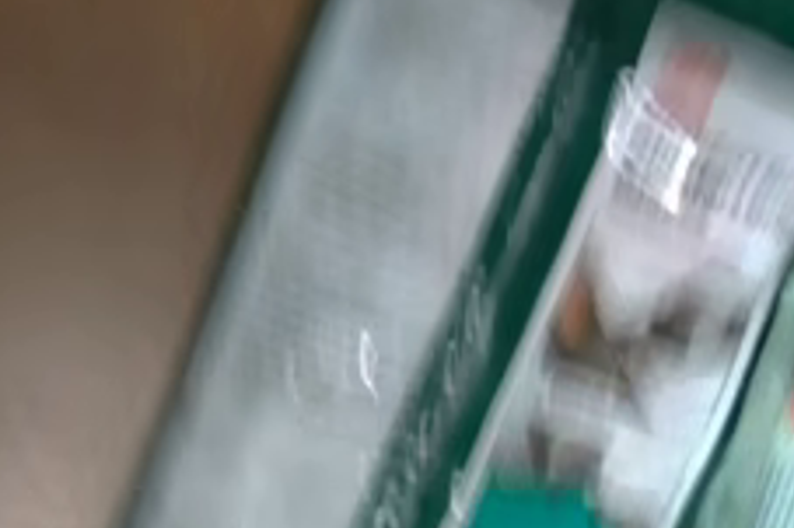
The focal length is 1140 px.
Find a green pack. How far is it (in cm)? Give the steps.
Location: (627, 8)
Edges: (222, 274), (707, 456)
Span in the image = √((707 - 222)² + (456 - 274)²) = 518 px
Actual span ≈ 12.9 cm
Depth = focal length · actual span / span in the image = 1140 · 12.9 / 518 = 28.4 cm
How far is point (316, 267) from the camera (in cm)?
26.7
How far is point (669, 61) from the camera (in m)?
0.266
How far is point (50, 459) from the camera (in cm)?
28.2
